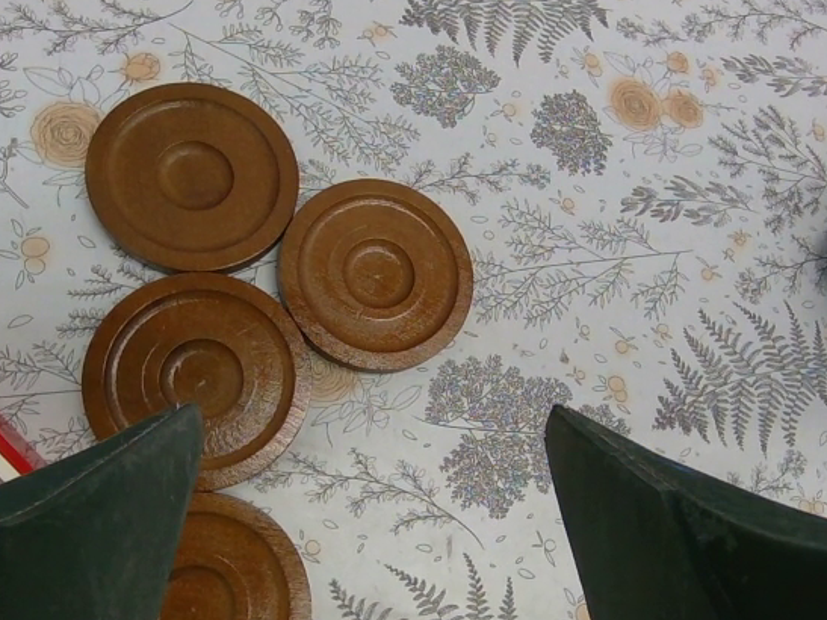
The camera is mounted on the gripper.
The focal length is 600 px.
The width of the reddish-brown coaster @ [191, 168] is 4.2 inches.
